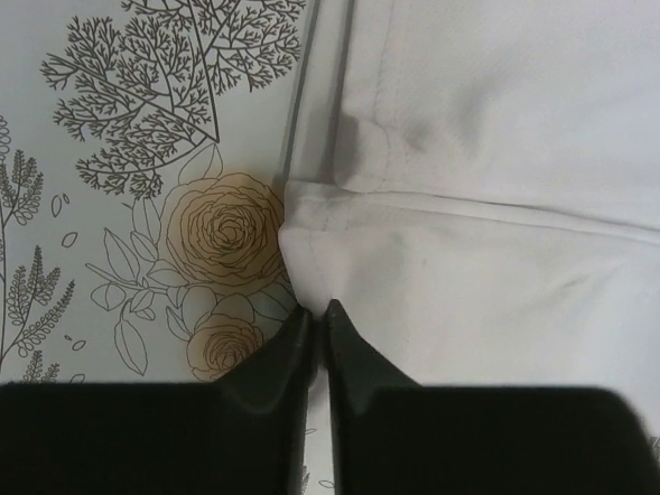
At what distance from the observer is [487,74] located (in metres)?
0.143

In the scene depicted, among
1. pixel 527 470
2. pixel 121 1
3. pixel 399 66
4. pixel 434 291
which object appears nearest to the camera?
pixel 527 470

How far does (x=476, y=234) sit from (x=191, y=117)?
0.103 meters

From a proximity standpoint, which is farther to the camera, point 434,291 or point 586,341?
point 586,341

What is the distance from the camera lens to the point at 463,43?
13.9 cm

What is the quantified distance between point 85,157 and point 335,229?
76 millimetres

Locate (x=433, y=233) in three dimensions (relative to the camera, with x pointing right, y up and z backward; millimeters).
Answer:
(35, 5, -152)

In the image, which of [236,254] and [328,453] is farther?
[328,453]

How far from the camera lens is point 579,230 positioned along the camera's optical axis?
0.169 meters

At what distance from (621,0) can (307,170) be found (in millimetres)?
120

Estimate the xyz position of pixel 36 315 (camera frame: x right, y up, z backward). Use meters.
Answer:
(-0.089, -0.021, -0.130)

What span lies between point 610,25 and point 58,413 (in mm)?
186

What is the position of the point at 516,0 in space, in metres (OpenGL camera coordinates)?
(0.059, 0.078, -0.139)

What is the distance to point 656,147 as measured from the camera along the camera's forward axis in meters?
0.166

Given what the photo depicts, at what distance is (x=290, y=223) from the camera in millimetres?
139

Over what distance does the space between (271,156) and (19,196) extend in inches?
2.83

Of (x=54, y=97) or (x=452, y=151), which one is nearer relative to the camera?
(x=54, y=97)

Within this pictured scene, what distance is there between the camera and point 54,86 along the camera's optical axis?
116mm

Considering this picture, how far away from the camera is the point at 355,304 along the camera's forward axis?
0.155 meters

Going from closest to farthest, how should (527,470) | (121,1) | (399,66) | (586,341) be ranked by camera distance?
1. (527,470)
2. (121,1)
3. (399,66)
4. (586,341)

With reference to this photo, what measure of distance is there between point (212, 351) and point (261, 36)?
100 millimetres

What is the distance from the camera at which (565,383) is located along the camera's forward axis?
0.191m

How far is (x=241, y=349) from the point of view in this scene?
15.1cm
